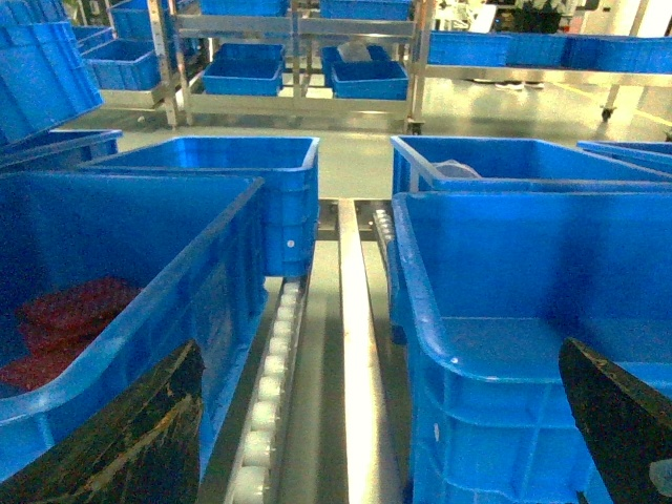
(1) Along the gripper's pointing direction, how far is the fingertip plane from the roller rail at pixel (268, 390)?
Solution: 225mm
(2) up/down in my cam frame to face the roller rail at pixel (268, 390)
Solution: down
(3) Is the roller rail at pixel (268, 390) further left than the gripper is? True or false?
Solution: true
